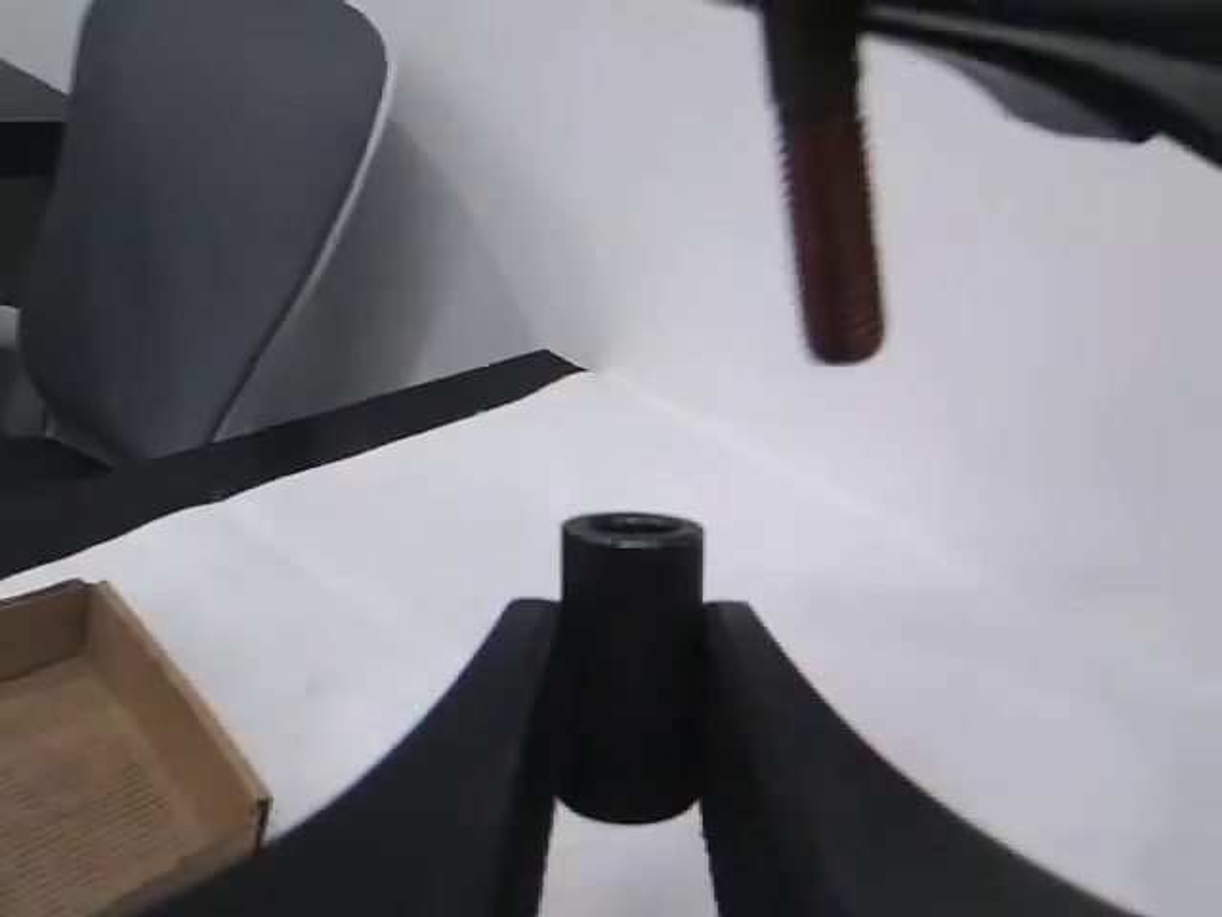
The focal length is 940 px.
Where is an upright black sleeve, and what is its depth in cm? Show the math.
Pixel: (632, 574)
Endpoints: (624, 822), (634, 513)
Size in the image = √((634 - 624)² + (822 - 513)²) = 309 px
Actual size ≈ 3.5 cm
Depth = focal length × actual size / size in the image = 940 × 3.5 / 309 = 10.6 cm
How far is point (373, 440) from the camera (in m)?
0.68
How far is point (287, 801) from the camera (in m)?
0.40
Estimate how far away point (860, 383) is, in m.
0.72
